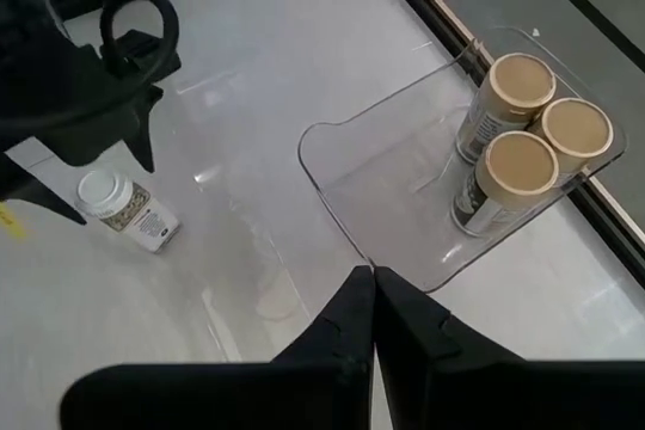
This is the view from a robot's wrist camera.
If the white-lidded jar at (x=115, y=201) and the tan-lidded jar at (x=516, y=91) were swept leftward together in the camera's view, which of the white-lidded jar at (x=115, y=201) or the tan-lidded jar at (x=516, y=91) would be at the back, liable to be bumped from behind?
The tan-lidded jar.

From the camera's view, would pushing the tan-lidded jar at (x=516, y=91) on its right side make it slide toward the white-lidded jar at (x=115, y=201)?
Yes.

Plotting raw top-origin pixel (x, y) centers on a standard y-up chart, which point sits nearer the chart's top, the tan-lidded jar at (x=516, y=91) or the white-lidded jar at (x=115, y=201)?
The white-lidded jar.

